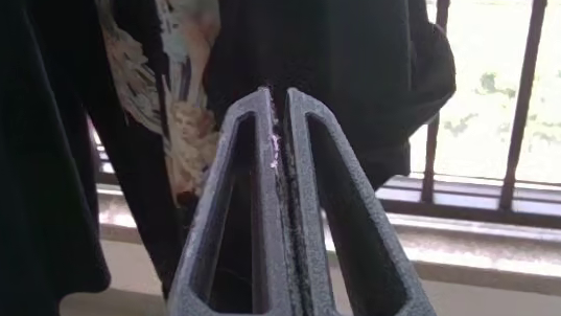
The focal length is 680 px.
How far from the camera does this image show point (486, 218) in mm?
1238

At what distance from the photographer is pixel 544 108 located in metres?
1.14

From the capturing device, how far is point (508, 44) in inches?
42.61

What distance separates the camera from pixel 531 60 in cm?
107.9

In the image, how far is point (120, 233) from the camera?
1.34 meters

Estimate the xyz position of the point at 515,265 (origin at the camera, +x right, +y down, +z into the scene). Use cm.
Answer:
(39.3, 18.0, 119.6)

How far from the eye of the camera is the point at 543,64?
108.8cm

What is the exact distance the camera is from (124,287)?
1477mm

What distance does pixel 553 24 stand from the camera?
104.5cm

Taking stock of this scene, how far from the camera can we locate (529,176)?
1232 millimetres
